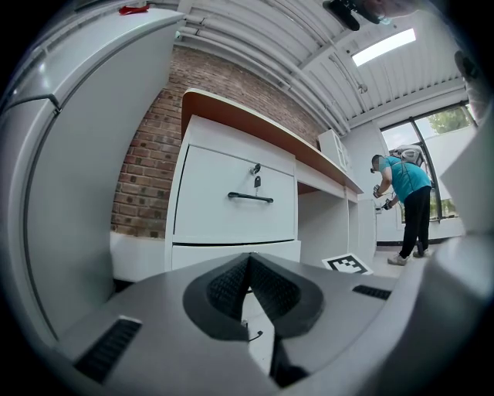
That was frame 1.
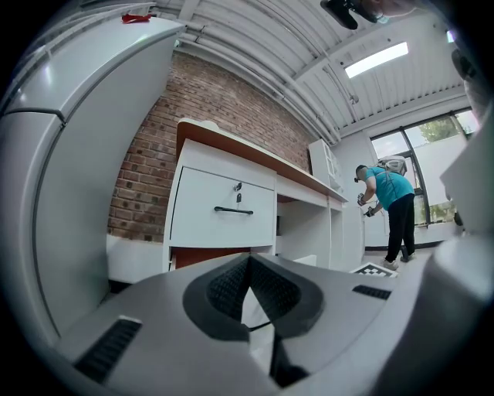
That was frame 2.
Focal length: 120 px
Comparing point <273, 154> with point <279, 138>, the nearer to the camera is point <273, 154>.
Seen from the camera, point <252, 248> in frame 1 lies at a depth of 239 mm.
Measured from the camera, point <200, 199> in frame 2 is 262 mm away.
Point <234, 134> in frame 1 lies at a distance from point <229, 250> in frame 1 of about 255 mm.
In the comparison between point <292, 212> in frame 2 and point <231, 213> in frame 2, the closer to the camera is point <231, 213> in frame 2.
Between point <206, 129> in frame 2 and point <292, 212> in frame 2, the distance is 829 mm.
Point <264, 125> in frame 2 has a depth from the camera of 1270 mm.
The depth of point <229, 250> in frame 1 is 214 mm.
